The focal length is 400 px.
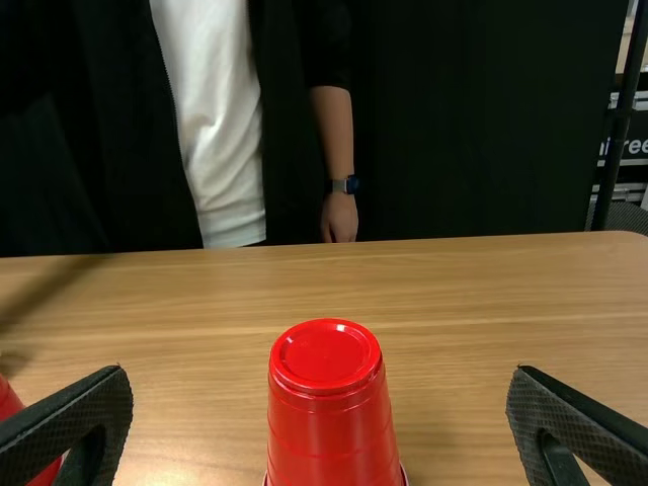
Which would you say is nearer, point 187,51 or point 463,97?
point 187,51

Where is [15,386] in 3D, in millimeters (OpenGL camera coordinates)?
(-290, -136, -373)

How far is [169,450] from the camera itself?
296 millimetres

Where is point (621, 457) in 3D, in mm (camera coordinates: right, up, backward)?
(47, -33, -60)

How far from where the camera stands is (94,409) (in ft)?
0.265

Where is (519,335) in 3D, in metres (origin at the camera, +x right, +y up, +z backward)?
(0.204, -0.092, -0.394)

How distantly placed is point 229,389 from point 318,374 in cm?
20.9

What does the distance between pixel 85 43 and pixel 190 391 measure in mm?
503

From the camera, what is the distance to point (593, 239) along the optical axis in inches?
23.05

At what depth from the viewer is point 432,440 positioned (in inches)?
11.35

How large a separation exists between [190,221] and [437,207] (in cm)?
52.2

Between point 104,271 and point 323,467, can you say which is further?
point 104,271

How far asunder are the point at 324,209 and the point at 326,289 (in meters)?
0.219

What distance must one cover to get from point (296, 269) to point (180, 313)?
168mm

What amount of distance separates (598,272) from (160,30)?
0.677m

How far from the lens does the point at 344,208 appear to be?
67.8 centimetres

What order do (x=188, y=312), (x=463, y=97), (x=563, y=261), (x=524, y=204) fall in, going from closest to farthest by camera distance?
(x=188, y=312)
(x=563, y=261)
(x=463, y=97)
(x=524, y=204)

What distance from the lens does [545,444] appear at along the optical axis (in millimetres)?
81

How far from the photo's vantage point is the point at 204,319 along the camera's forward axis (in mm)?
460

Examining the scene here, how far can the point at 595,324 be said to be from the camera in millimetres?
401

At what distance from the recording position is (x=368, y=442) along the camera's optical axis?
7.10 inches

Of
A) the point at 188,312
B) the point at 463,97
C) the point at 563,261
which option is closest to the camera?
the point at 188,312

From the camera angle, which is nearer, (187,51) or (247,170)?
(187,51)
